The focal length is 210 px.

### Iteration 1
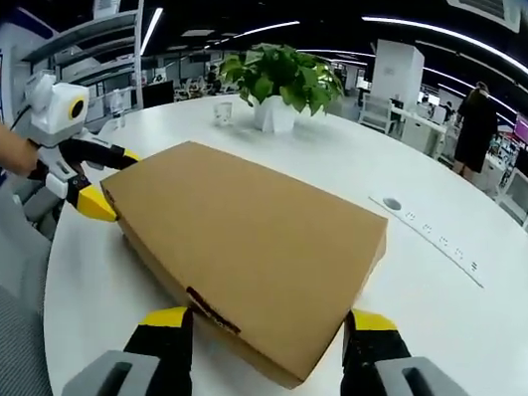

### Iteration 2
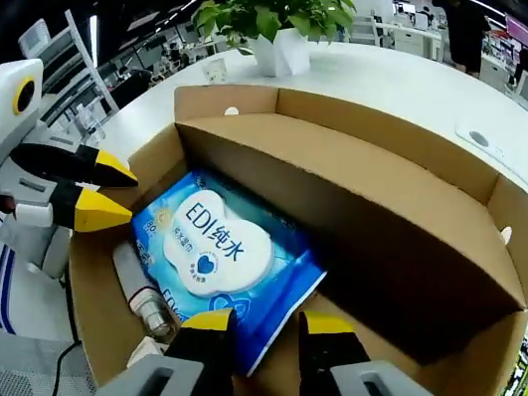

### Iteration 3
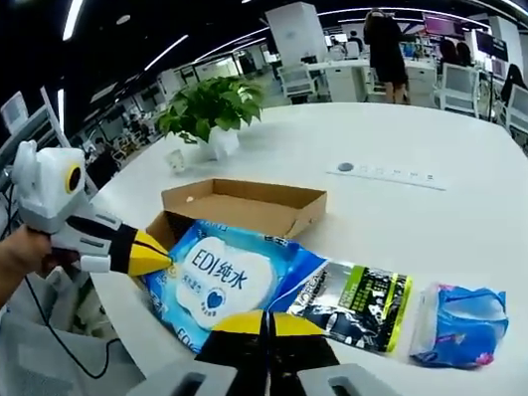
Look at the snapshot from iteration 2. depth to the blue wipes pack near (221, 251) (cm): 14.5
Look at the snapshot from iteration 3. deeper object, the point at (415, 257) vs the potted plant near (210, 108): potted plant near (210, 108)
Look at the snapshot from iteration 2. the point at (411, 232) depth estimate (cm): 6.8
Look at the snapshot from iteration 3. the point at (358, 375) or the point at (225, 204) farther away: point at (225, 204)
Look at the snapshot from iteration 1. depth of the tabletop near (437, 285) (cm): 19.9
